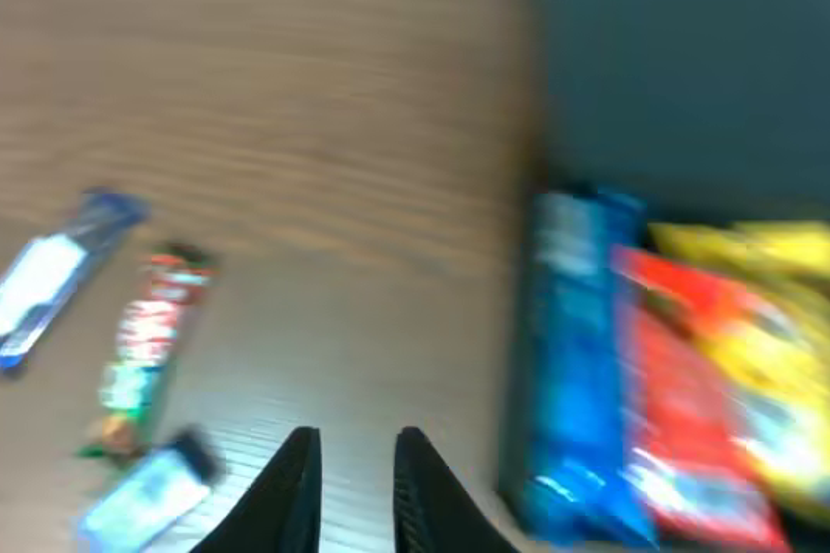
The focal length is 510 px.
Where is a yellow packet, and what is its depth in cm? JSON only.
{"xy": [784, 336], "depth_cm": 26.1}
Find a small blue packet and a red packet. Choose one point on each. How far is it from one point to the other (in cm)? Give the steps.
Small blue packet: at (149, 490), depth ≈ 29.8 cm
Red packet: at (685, 400), depth ≈ 23.9 cm
Gap across the image ≈ 28.9 cm
Depth gap = 29.8 − 23.9 = 5.9 cm
Total distance = √(gap across the image² + depth gap²) = √(28.9² + 5.9²) = 29.5 cm
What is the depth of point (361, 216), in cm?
33.2
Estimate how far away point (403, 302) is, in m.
0.324
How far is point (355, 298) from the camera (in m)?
0.326
